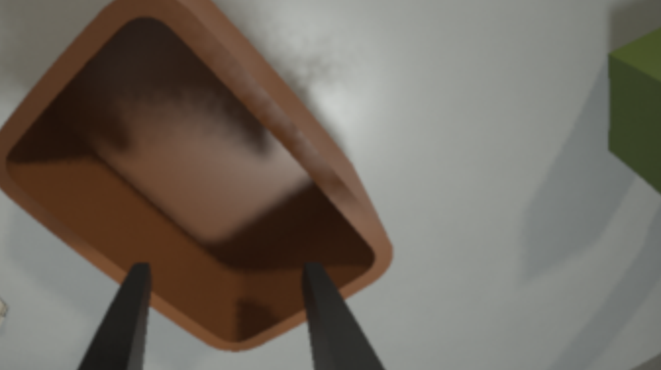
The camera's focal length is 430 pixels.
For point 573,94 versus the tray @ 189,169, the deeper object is point 573,94.
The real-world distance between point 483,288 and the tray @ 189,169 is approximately 17.3 cm.
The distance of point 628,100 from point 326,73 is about 14.3 cm.
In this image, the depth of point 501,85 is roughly 16.4 cm.
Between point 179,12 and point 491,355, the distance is 29.0 cm.
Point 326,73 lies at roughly 14.6 cm from the camera.
